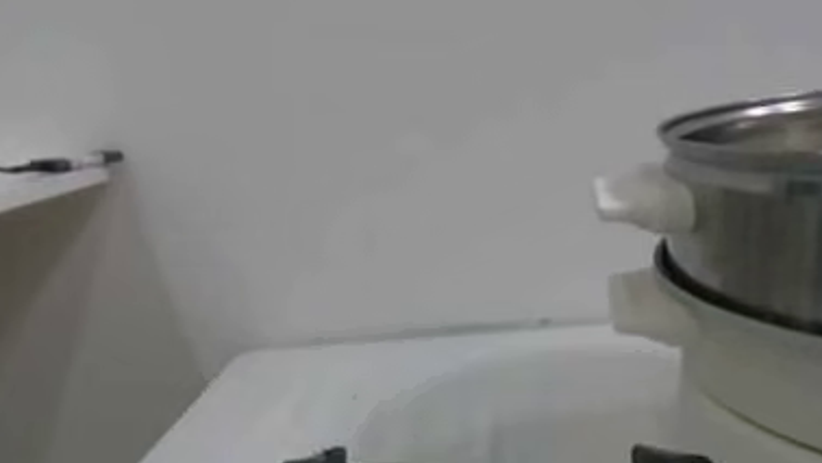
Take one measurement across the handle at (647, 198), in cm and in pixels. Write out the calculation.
Real span ≈ 4.8 cm
Edges: (594, 198), (692, 198)
Span in the image = 692 − 594 = 98 px
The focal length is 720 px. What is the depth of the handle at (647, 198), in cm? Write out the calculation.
Depth = focal length × real span / span in the image = 720 × 4.8 / 98 = 35.3 cm
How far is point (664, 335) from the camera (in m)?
0.368
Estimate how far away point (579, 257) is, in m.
0.710
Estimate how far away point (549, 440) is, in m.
0.520
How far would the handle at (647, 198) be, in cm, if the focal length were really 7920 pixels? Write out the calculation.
Depth = focal length × real span / span in the image = 7920 × 4.8 / 98 = 387.9 cm
